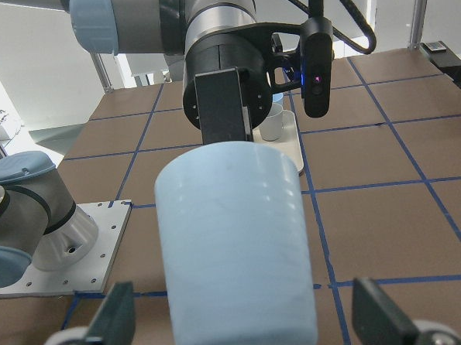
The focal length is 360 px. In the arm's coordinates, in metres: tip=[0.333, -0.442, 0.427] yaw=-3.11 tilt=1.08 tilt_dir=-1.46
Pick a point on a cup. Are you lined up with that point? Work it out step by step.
Cup: pixel (232, 236)
Going straight down, the gripper lands: below the picture
Offset right in the picture ≈ 0.001 m
Offset up in the picture ≈ 0.005 m
Picture right, in the arm's axes = (cos(yaw), sin(yaw)) = (cos(-3.11), sin(-3.11)) = (-1.000, -0.032)
Picture up, in the arm's axes = (-sin(yaw), cos(yaw)) = (0.032, -1.000)
Move = offset right × picture right + offset up × picture up = 0.001 × (-1.000, -0.032) + 0.005 × (0.032, -1.000) = (-0.001, -0.005) m
Goal = tip + move = (0.333, -0.442) + (-0.001, -0.005) = (0.332, -0.447) m
Length of the move = √((-0.001)² + (-0.005)²) = 0.005 m
Lined up (within 0.02 m)? 0.005 < 0.02, so yes
